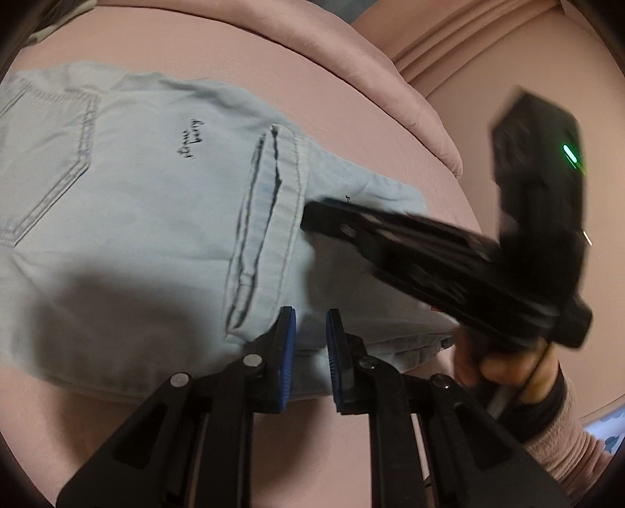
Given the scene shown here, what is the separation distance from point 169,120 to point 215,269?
109 millimetres

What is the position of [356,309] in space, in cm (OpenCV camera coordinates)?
(2.6, 3.4, 14.5)

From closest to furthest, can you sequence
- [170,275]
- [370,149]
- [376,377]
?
[376,377]
[170,275]
[370,149]

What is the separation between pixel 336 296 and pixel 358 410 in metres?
0.082

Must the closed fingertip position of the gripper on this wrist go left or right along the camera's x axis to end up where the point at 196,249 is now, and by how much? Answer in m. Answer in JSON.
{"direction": "left", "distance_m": 0.058}

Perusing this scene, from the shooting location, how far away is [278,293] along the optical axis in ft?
0.388

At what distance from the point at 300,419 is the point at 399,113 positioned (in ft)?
2.096

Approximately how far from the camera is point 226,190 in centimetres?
12.8

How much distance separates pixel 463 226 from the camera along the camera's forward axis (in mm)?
492

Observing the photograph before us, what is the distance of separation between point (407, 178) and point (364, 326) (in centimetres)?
30.6

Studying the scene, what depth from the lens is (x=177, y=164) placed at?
11.5 cm

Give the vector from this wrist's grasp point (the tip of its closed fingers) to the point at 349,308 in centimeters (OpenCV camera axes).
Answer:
(2.2, -0.2, 1.3)

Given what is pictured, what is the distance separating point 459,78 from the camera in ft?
3.246

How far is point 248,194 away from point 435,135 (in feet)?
2.285

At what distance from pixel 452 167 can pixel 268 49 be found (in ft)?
2.314

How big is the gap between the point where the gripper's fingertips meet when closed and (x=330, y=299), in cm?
1.6

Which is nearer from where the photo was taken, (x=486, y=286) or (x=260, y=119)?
(x=486, y=286)

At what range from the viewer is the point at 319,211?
0.448 ft

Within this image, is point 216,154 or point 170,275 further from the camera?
point 216,154

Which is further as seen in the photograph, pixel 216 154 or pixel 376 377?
pixel 216 154

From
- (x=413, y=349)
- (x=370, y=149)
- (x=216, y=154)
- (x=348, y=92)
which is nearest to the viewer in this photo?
(x=216, y=154)

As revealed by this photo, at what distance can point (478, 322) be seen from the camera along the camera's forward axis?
2.91 inches

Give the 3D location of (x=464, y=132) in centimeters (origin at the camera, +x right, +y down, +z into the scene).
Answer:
(82.0, -66.7, 100.7)

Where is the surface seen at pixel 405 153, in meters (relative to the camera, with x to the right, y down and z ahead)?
(0.183, -0.201, 0.429)

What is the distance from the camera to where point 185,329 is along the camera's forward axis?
9.3cm

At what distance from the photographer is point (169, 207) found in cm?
10.6

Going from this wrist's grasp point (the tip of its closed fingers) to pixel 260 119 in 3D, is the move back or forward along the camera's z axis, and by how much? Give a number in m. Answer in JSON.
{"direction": "forward", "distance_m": 0.041}
